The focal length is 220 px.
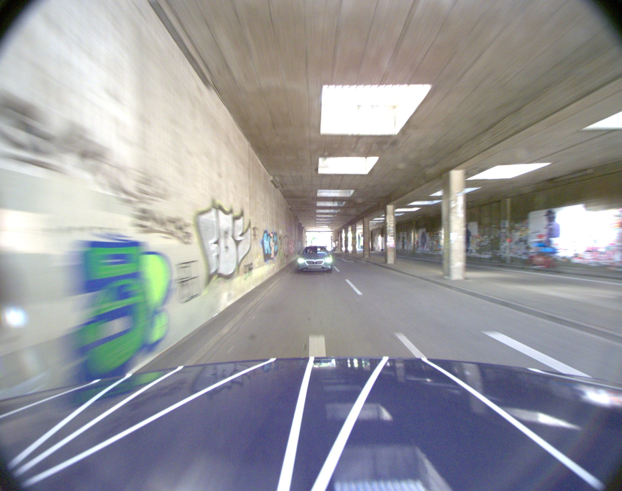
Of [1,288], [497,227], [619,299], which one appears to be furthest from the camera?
[497,227]

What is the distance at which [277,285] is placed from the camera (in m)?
9.42

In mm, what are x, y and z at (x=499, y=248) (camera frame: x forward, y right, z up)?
(15871, 13621, -66)

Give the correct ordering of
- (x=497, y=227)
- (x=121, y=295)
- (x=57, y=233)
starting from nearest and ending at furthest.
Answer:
1. (x=57, y=233)
2. (x=121, y=295)
3. (x=497, y=227)

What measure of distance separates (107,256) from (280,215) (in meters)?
11.6

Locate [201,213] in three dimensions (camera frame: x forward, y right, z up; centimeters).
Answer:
(418, -212, 66)

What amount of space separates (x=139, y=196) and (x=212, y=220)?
6.23ft

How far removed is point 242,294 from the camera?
636 centimetres

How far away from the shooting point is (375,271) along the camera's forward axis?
508 inches

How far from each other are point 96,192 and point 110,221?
31cm

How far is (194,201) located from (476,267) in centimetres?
1750

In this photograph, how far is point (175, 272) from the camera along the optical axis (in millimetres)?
3352

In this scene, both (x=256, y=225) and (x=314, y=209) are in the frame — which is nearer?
(x=256, y=225)

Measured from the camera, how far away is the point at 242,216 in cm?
640

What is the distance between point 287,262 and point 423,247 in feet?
61.9

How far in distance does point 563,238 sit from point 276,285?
15402mm

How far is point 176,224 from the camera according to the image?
3.40m

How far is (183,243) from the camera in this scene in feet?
11.6

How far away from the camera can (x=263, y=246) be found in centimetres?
904

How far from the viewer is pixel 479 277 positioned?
10.2m

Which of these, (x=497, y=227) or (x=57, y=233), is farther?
(x=497, y=227)

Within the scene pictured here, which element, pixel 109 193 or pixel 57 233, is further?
pixel 109 193

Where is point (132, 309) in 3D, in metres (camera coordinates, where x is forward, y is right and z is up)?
(2.54, -2.09, -0.71)
